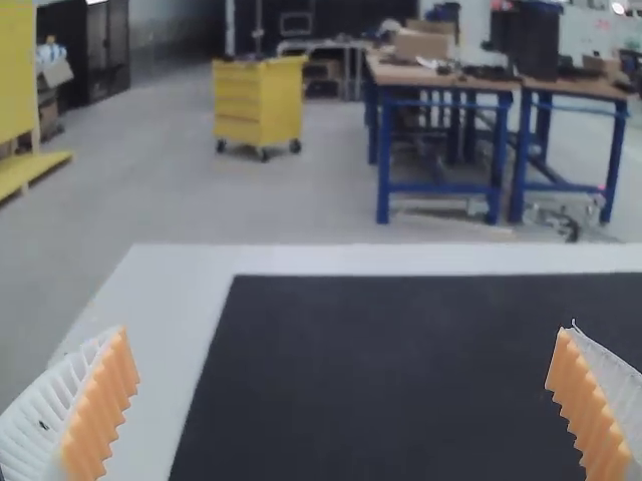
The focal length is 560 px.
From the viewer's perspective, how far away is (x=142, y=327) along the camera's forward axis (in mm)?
829

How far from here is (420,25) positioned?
150.42 inches

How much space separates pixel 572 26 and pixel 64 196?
672.5 centimetres

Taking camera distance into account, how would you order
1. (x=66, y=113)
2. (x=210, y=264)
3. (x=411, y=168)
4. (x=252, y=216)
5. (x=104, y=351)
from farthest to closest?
(x=66, y=113), (x=411, y=168), (x=252, y=216), (x=210, y=264), (x=104, y=351)

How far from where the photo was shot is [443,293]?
0.945 metres

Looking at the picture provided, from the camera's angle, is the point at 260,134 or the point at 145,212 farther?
the point at 260,134

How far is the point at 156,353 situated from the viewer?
0.764 meters

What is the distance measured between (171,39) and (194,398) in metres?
8.133

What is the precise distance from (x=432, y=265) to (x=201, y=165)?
3.503m

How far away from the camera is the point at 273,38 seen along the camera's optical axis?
6.882m

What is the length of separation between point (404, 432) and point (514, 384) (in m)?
0.181

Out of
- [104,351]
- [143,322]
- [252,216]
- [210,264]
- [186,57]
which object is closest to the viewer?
[104,351]

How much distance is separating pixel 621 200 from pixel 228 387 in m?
3.878

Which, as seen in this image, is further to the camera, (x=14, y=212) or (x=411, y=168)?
(x=411, y=168)

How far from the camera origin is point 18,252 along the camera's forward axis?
2.690 meters

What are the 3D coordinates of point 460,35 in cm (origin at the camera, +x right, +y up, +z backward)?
(93.6, 175.6, -412.8)

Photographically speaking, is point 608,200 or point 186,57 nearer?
point 608,200

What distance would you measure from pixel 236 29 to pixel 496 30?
4.632m

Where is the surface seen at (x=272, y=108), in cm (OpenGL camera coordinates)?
(-58.8, 113.2, -426.9)

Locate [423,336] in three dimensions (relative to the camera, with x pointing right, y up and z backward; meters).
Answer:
(0.117, -0.129, -0.823)

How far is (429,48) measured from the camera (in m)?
3.535

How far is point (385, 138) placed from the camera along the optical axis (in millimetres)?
3081

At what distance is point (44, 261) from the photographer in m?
2.609
